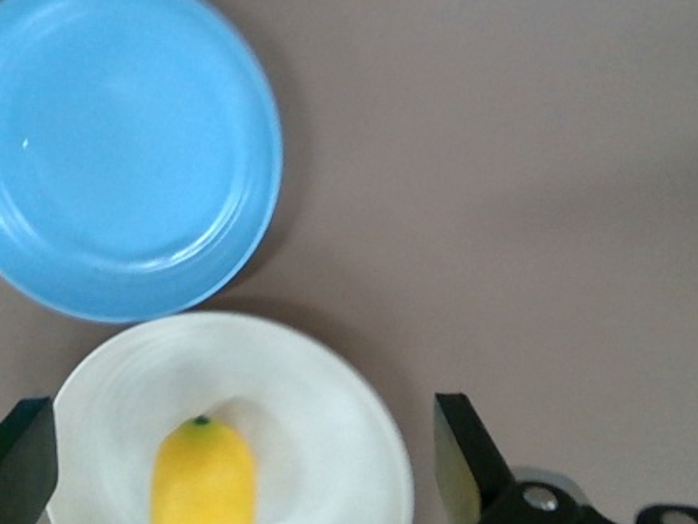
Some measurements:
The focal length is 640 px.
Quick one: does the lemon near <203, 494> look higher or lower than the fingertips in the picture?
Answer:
Lower.
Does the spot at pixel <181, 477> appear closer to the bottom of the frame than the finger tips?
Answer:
Yes.
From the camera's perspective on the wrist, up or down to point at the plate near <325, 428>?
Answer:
Down.
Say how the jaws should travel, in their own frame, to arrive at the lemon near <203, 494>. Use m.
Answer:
Left 0.03 meters; down 0.13 meters; forward 0.17 meters.
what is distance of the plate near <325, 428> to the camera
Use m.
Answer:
0.39 meters.
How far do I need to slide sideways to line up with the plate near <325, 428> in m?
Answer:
Right 0.04 meters.
